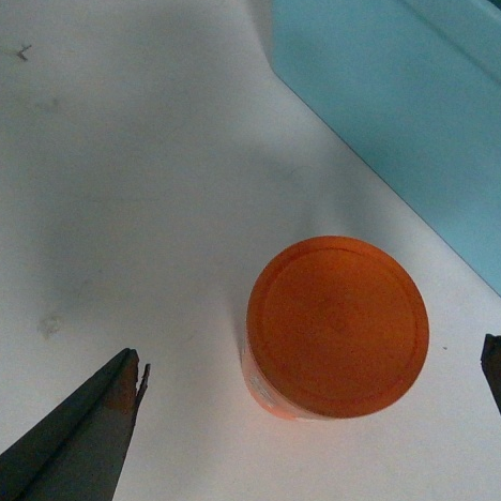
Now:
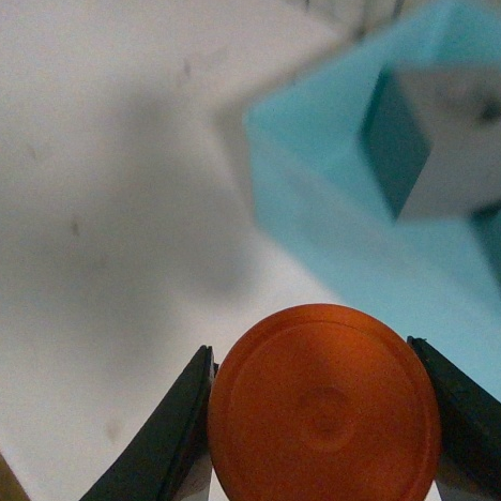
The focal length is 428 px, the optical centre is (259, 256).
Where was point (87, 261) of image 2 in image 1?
[52, 87]
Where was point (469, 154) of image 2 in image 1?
out of view
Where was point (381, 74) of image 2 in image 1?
out of view
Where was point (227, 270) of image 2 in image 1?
[247, 115]
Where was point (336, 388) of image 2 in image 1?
moved
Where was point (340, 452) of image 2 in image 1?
moved
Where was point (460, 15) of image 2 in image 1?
out of view
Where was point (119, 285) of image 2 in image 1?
[93, 122]
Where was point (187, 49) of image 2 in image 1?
out of view
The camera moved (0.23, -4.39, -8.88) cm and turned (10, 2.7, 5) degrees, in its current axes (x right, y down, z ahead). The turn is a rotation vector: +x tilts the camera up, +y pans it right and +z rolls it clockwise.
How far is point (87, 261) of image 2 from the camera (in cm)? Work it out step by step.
In image 1: (52, 87)
Lens distortion: small
With the camera's turn undone = (52, 87) rotated by (-10, -2.7, -5) degrees = (27, 184)
Parallax in y = 184 − 261 = -77 px
Pixels from centre = 184 − 256 = -72 px
Depth = (focal length × move down − pixels from centre × move ahead) ÷ parallax = (428 × (-4.39) − (-72) × (-8.88)) ÷ (-77) = (-1878.92 − 639.36) ÷ (-77) = -2518.28 ÷ (-77) = 32.7 cm
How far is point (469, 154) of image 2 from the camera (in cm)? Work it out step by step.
In image 1: out of view, so can't triangulate
Depth by eye ≈ 28.0 cm
